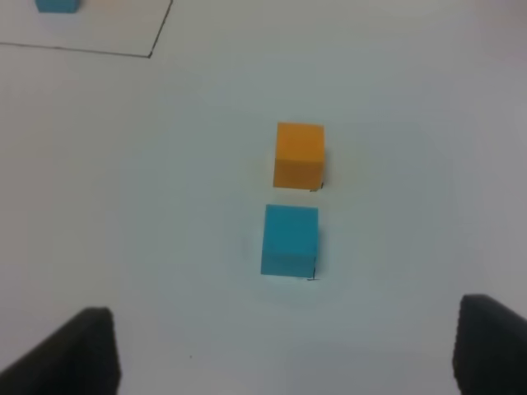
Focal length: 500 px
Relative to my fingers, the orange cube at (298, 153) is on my right.
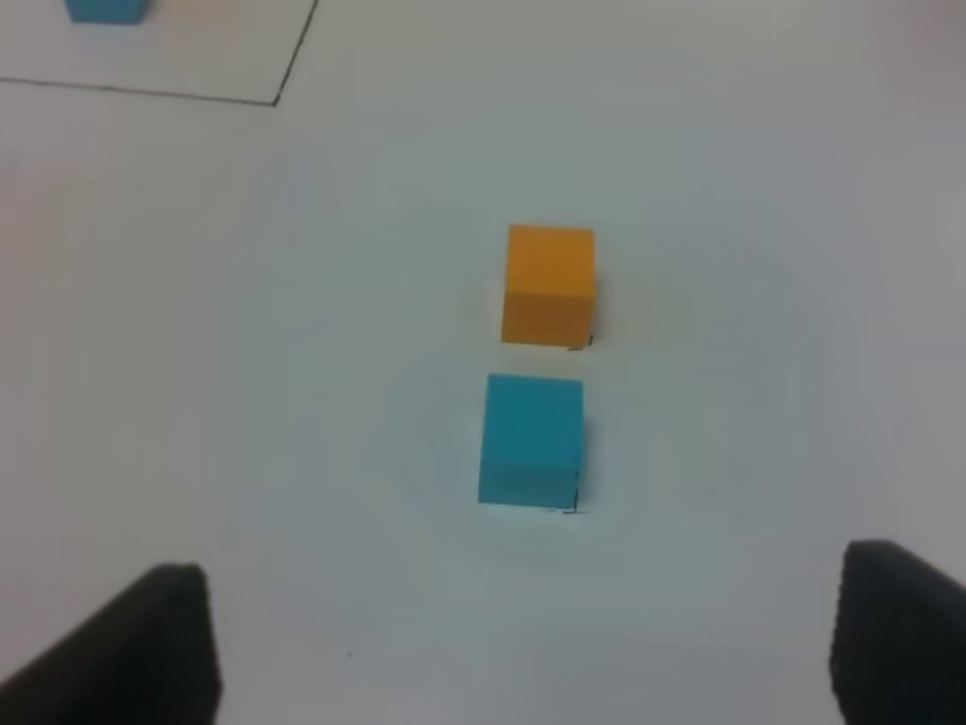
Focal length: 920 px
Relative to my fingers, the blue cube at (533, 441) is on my right.
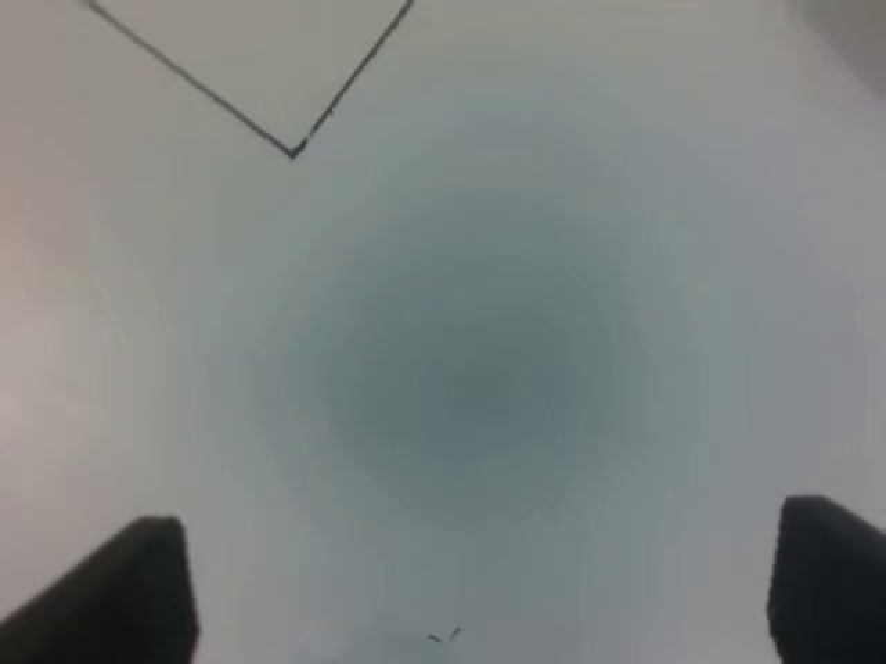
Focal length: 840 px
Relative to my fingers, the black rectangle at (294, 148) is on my left.
